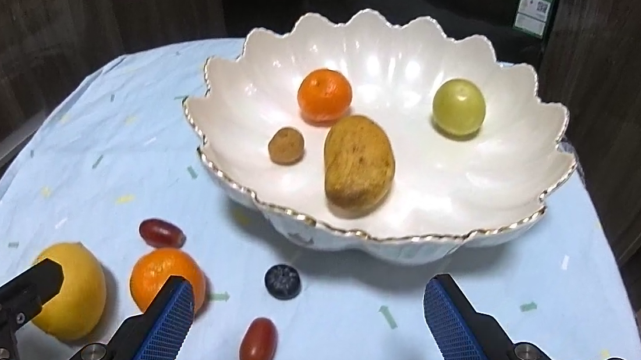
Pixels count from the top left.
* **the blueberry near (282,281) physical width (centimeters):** 2
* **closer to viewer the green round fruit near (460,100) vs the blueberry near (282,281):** blueberry
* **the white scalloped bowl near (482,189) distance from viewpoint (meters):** 0.24
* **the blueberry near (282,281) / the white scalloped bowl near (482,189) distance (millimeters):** 159
